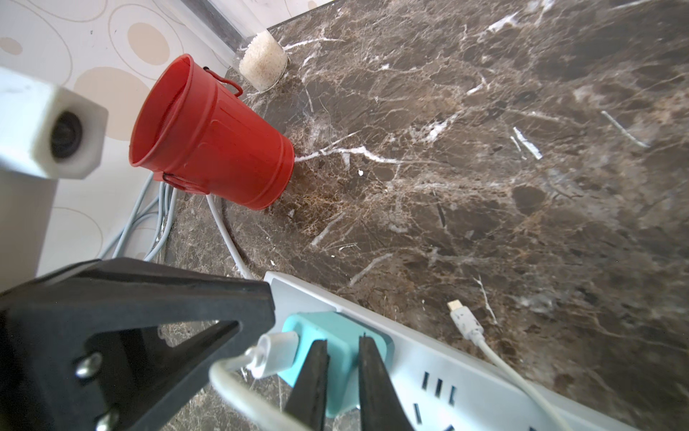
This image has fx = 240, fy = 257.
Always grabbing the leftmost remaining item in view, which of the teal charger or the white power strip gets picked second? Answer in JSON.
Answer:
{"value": "the white power strip"}
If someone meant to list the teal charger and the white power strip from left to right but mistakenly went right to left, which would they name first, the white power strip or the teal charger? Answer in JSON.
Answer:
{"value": "the white power strip"}
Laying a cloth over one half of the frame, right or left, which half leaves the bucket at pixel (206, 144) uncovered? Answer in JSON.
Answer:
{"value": "right"}
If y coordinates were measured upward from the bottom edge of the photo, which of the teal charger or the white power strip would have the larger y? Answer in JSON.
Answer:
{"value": "the teal charger"}
